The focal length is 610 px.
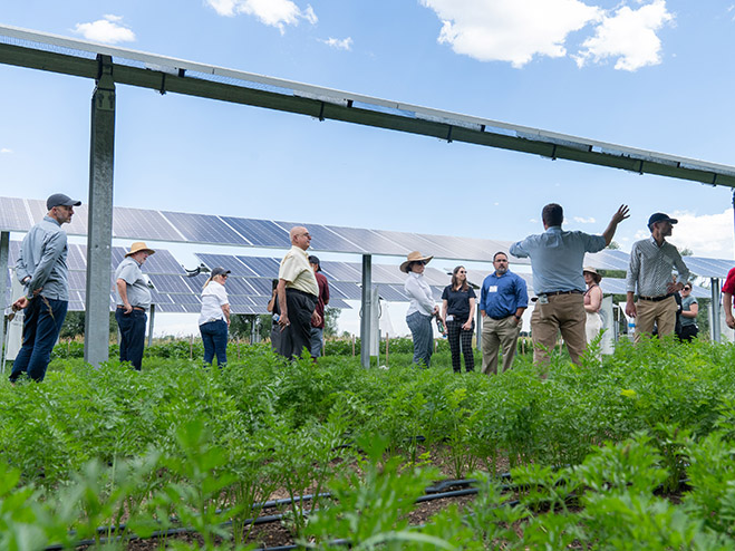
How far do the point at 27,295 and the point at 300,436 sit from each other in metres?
4.52

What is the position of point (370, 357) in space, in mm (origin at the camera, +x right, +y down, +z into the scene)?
(76, 1709, 12628)

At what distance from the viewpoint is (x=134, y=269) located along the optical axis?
7.93m

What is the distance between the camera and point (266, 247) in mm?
11591

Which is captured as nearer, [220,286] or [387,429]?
[387,429]

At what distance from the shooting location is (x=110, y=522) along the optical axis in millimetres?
2592

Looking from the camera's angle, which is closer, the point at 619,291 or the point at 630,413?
the point at 630,413

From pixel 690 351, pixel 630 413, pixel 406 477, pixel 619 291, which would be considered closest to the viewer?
pixel 406 477

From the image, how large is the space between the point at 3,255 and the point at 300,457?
10.1m

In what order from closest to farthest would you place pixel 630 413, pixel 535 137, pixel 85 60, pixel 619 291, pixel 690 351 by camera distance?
pixel 630 413, pixel 690 351, pixel 85 60, pixel 535 137, pixel 619 291

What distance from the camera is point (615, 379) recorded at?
12.4ft

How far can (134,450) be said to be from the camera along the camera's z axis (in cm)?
269

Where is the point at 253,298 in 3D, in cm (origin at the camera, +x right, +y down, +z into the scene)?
(-405, 82, 2186)

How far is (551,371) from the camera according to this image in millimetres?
4154

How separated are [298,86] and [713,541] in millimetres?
6469

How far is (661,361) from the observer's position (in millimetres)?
3796

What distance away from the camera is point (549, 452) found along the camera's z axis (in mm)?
3120

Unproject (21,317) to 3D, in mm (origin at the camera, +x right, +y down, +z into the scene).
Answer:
(-6379, 774, 11517)

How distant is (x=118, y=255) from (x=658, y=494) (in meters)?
16.1

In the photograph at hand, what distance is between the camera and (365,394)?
4.22m

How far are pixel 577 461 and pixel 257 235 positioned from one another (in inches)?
399

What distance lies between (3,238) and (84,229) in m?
1.26

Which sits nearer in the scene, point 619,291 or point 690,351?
point 690,351
